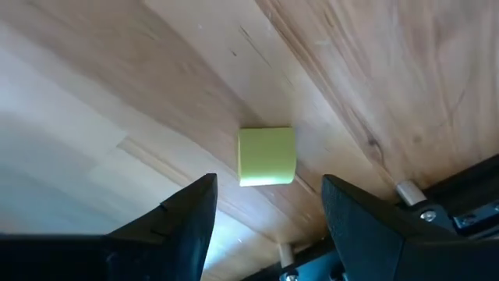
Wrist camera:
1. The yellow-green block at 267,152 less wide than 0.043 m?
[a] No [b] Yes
[b]
